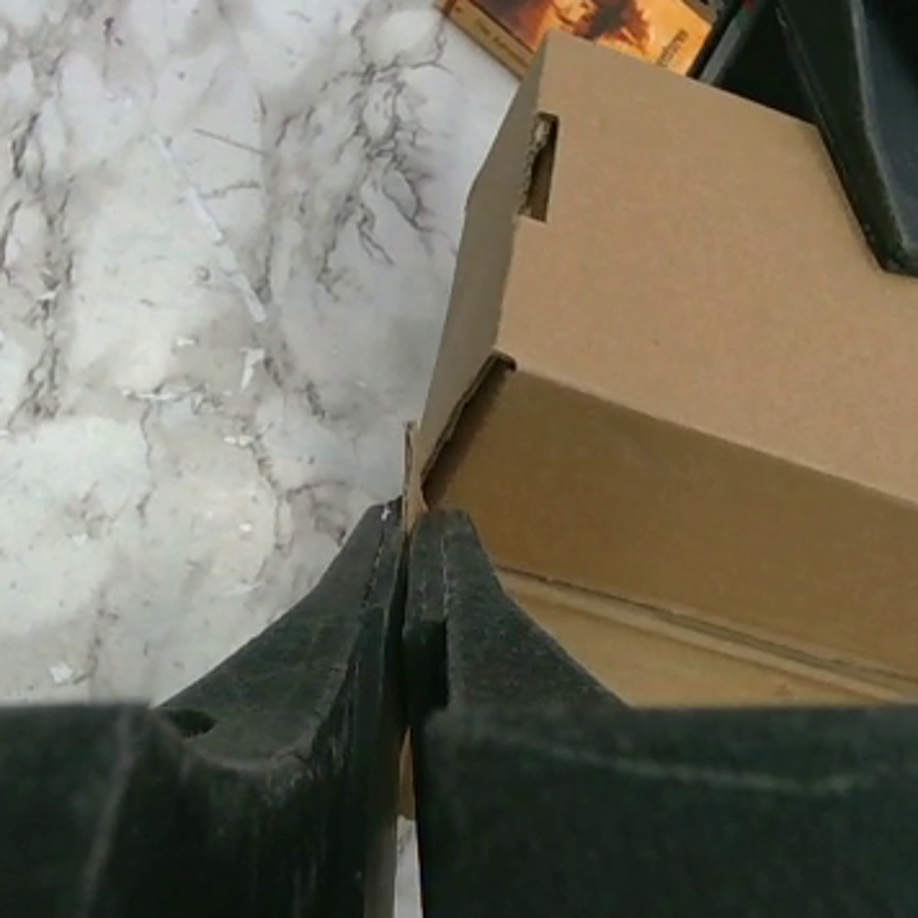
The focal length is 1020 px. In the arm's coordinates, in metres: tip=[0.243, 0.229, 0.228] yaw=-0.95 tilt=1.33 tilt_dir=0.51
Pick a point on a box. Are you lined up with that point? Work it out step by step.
Box: at (769, 468)
Where the gripper would land if it went straight down: (150, 709)
Error right in the picture ≈ 0.048 m
Error up in the picture ≈ 0.009 m
Picture right, in the arm's axes = (cos(yaw), sin(yaw)) = (cos(-0.95), sin(-0.95)) = (0.582, -0.813)
Picture up, in the arm's axes = (-sin(yaw), cos(yaw)) = (0.813, 0.582)
Move = error right * picture right + error up * picture up = 0.048 * (0.582, -0.813) + 0.009 * (0.813, 0.582) = (0.035, -0.034) m
Goal = tip + move = (0.243, 0.229) + (0.035, -0.034) = (0.278, 0.195) m
Distance to move = sqrt(0.035^2 + (-0.034)^2) = 0.049 m
Lined up (within 0.02 m)? 0.049 >= 0.02, so no
